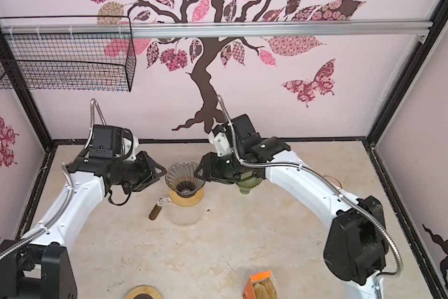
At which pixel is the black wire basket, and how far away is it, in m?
(89, 63), 0.812 m
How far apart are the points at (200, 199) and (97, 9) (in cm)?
57.8
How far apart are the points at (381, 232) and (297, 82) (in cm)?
67.5
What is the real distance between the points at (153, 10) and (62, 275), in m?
0.73
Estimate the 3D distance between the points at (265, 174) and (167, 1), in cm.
54.4
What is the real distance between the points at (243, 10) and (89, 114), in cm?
52.0
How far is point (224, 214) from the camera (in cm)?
104.0
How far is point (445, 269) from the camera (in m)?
0.94
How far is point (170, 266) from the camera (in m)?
0.94
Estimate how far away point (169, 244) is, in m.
0.98
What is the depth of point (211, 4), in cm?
91.4
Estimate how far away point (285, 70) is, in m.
1.07
